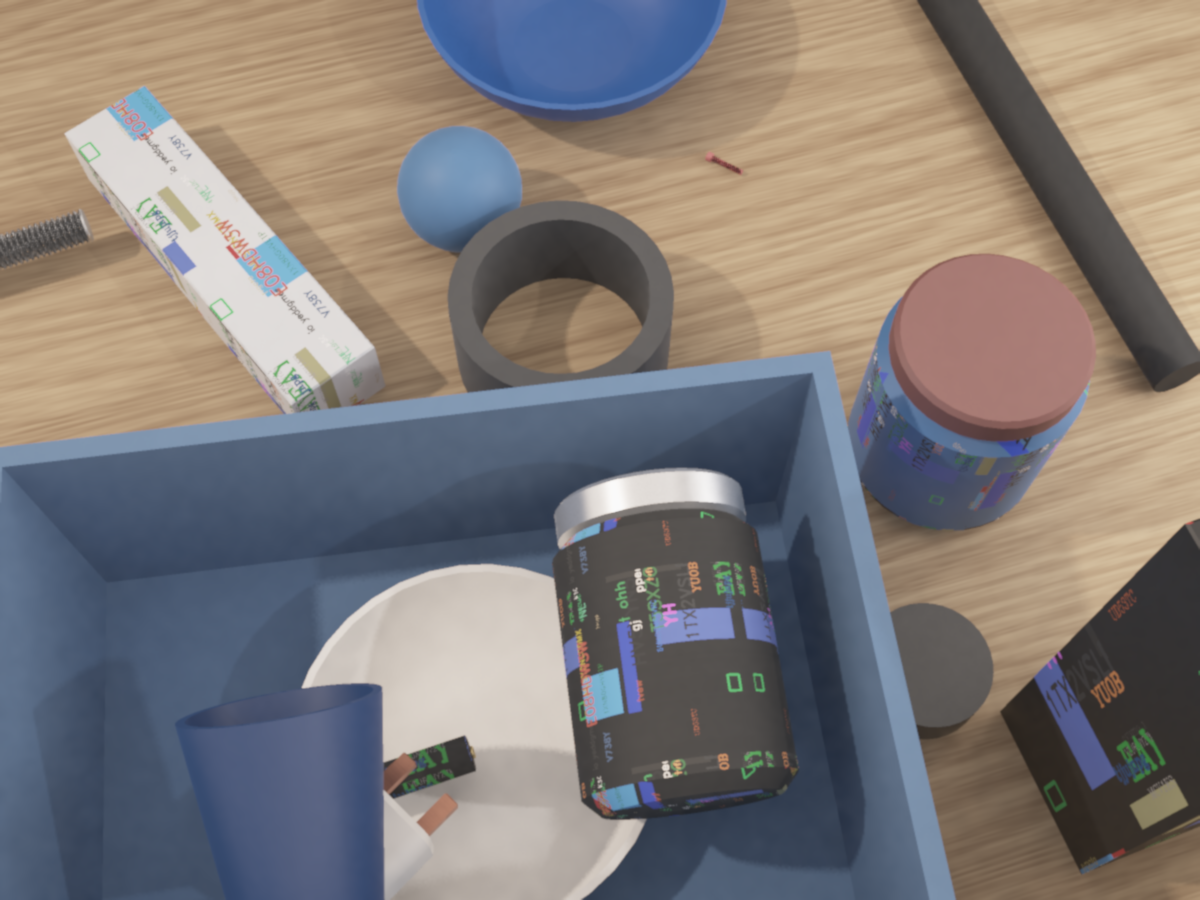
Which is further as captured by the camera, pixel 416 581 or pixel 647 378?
pixel 416 581

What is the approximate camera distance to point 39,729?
1.642ft

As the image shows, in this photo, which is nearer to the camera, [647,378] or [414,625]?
[647,378]

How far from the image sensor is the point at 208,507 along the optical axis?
546 mm

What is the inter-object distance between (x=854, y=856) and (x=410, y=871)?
16.6 cm

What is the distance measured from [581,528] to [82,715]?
0.686 feet

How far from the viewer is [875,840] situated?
1.639 ft

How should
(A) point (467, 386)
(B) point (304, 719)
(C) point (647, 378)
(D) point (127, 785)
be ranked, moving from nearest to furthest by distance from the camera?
1. (B) point (304, 719)
2. (C) point (647, 378)
3. (D) point (127, 785)
4. (A) point (467, 386)

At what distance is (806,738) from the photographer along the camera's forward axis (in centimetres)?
57.3

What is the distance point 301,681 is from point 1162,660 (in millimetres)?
328

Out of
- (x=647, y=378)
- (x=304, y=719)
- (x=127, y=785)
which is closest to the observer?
(x=304, y=719)

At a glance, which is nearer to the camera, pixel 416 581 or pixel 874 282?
pixel 416 581

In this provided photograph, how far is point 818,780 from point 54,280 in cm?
41.1

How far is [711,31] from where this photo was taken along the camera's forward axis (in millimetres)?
672

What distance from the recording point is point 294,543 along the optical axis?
58.9 cm

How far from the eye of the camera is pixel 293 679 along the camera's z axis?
0.583 m

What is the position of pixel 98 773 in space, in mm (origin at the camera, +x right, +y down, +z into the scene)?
(-196, 126, 560)

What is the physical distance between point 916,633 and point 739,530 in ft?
0.375

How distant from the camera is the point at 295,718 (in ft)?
1.434

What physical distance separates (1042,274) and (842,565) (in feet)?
0.483

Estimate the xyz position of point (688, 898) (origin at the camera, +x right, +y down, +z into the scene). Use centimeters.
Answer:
(3.4, 17.1, 54.7)

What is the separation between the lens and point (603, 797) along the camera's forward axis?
47.8 centimetres

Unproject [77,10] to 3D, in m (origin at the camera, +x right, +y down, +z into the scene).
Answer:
(-0.268, -0.225, 0.735)
